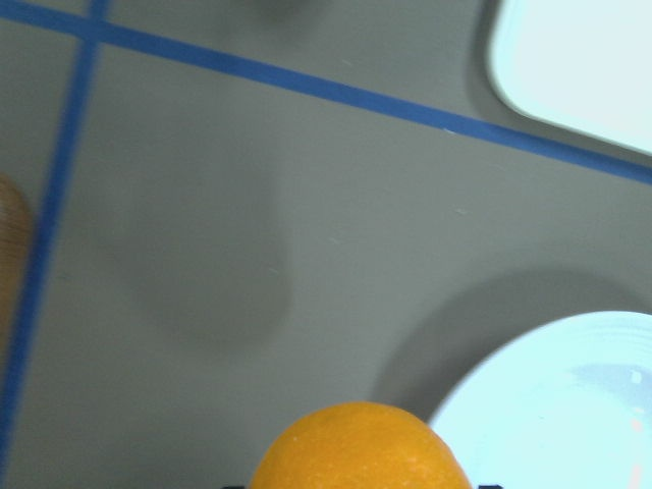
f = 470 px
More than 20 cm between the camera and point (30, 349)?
Yes
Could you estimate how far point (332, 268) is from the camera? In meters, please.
0.258 m
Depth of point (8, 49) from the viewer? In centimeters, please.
22.6 cm
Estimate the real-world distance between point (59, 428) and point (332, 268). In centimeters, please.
16.4 cm
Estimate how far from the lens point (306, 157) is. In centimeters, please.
25.1 cm
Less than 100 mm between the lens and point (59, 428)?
No
